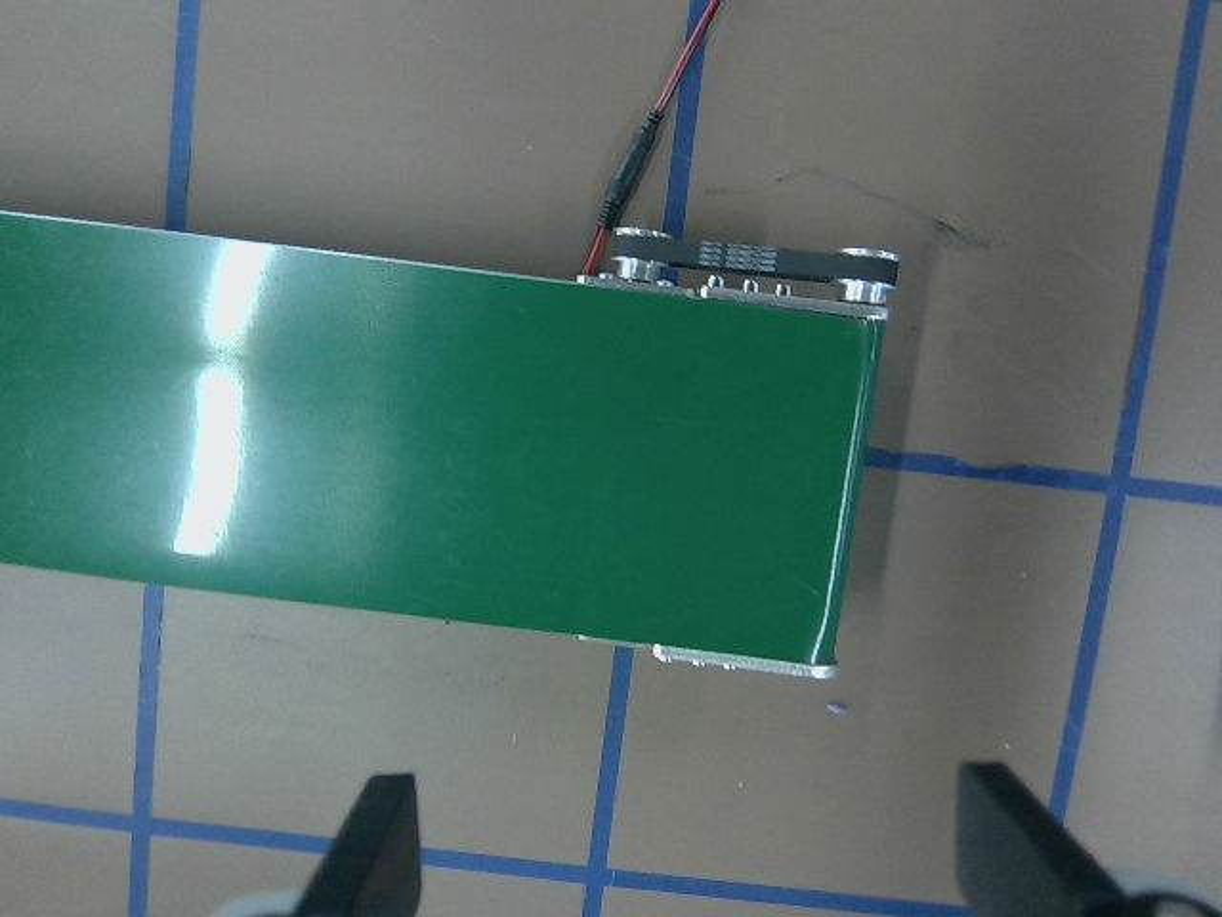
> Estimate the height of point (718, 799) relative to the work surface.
Its height is 0.0 cm.
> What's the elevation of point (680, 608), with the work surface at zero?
Its height is 7.1 cm.
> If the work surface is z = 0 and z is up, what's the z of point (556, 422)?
Its height is 7.0 cm.
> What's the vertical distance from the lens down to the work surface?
It's 43.6 cm up.
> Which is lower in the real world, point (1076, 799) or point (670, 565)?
Point (1076, 799) is lower.
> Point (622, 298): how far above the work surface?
Its height is 7.0 cm.
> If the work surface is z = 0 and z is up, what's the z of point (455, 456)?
It's 7.0 cm up.
